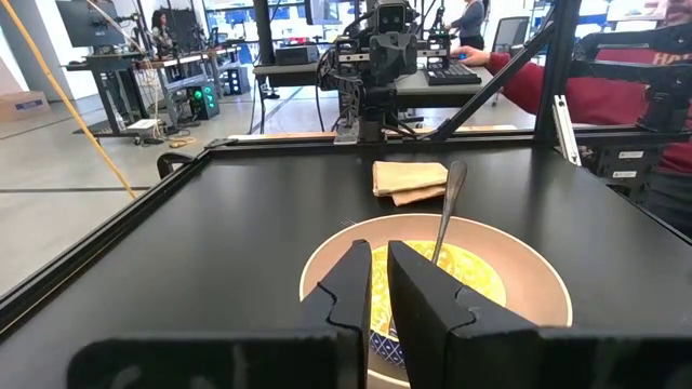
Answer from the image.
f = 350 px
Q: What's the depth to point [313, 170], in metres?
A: approximately 0.672 m
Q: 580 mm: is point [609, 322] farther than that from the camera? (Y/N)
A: N
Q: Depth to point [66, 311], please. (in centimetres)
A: approximately 36.1 cm
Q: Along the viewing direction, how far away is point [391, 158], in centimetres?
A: approximately 70.5 cm
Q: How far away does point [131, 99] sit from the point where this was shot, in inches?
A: approximately 162.6 in
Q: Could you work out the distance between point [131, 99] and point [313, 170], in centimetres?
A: approximately 442.1 cm
